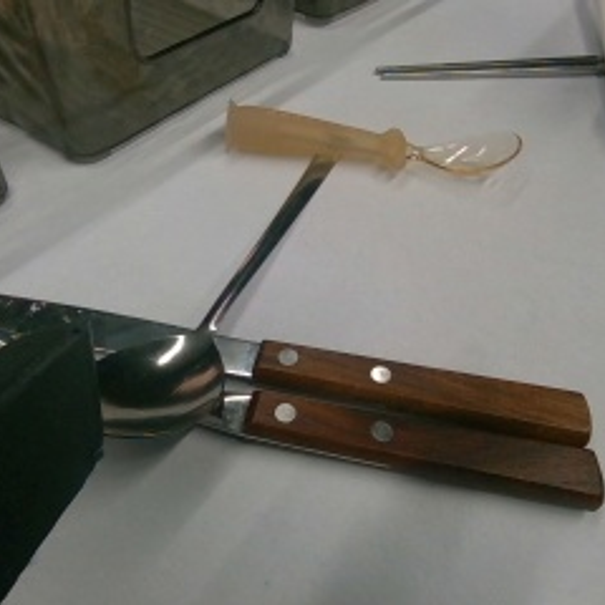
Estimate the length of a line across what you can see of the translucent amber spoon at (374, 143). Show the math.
Real size ~ 13.5 cm
Endpoints: (228, 128), (512, 157)
Apparent size = sqrt((512 - 228)**2 + (157 - 128)**2) = 285 px
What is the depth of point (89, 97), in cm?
20.8
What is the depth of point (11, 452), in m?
0.06
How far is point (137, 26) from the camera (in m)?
0.21
